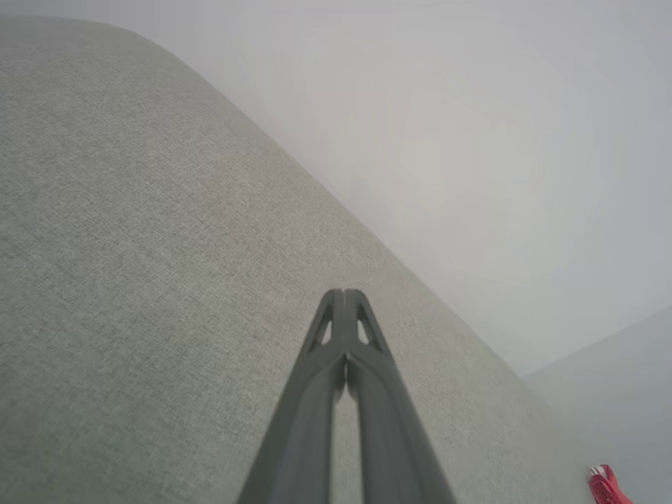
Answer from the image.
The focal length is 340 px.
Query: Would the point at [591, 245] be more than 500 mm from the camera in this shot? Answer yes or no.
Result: yes
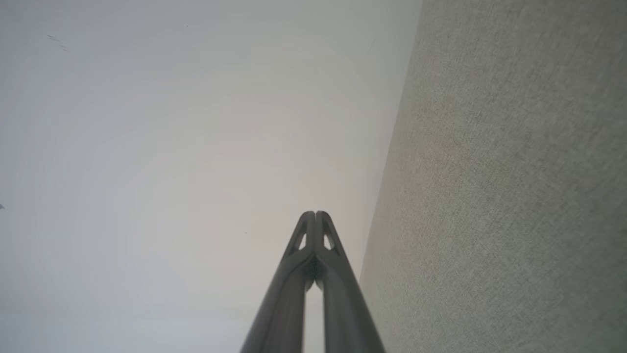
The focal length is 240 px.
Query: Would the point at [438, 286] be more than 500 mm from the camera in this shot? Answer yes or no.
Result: no
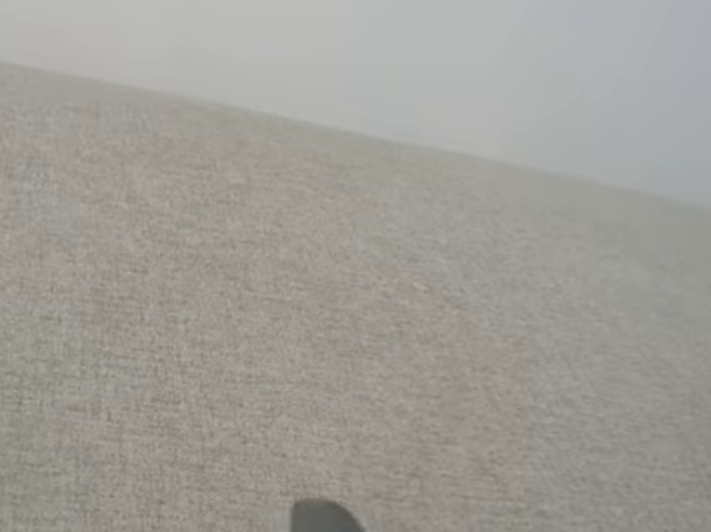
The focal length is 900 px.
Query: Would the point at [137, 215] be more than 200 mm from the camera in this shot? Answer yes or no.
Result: yes
